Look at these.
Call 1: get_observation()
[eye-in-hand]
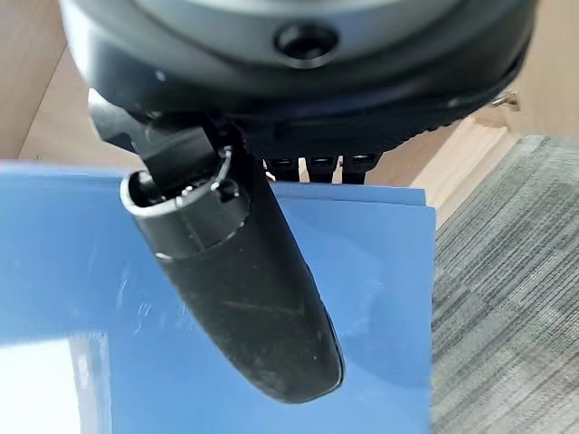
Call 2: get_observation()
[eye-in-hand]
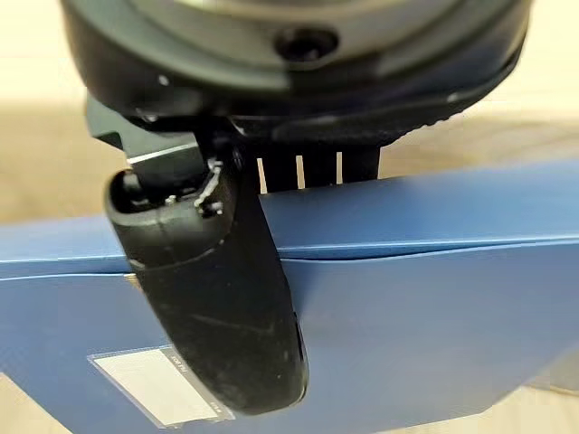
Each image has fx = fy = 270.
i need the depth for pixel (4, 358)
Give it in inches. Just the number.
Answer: 3.6
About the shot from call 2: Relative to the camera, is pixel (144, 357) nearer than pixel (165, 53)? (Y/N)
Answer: N.
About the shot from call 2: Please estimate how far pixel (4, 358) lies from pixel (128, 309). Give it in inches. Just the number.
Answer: 2.3
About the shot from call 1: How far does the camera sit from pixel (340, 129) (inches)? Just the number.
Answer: 2.4
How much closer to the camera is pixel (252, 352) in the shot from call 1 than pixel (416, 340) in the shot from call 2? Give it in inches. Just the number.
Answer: 1.6
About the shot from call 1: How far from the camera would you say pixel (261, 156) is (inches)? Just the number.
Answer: 2.8
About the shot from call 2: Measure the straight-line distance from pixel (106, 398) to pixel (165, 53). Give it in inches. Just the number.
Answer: 5.9
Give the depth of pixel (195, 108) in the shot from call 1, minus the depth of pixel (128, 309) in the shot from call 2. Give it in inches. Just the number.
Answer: -0.9
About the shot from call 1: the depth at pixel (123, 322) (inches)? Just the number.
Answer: 3.6
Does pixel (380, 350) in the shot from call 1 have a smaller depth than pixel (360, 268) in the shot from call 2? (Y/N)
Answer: N.
